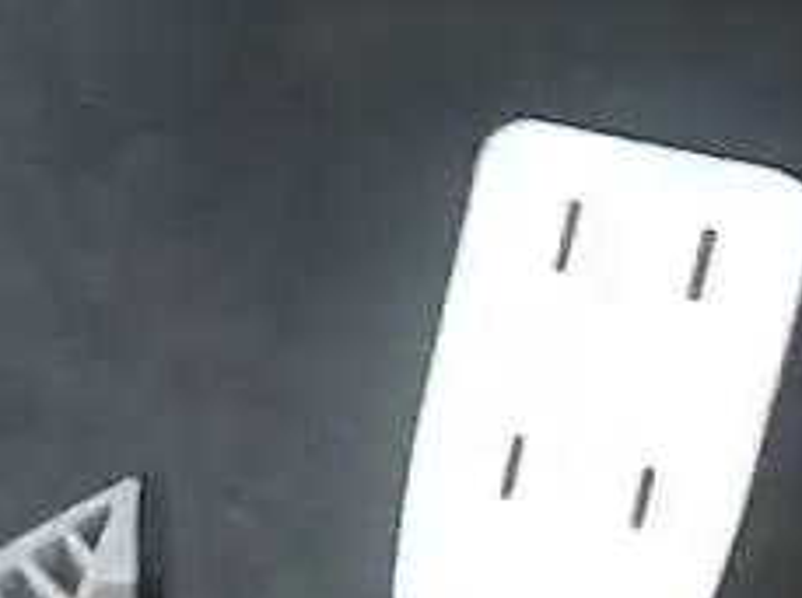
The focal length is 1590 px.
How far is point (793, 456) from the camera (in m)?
0.16
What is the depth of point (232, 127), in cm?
16.8
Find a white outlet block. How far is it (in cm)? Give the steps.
Pixel: (632, 271)
Endpoints: (429, 389), (755, 470)
Span in pixels = sqrt((755 - 429)^2 + (470 - 389)^2) = 336 px
Actual span ≈ 3.0 cm
Distance from the camera = focal length * actual span / span in pixels = 1590 * 3.0 / 336 = 14.2 cm
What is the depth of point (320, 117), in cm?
16.6
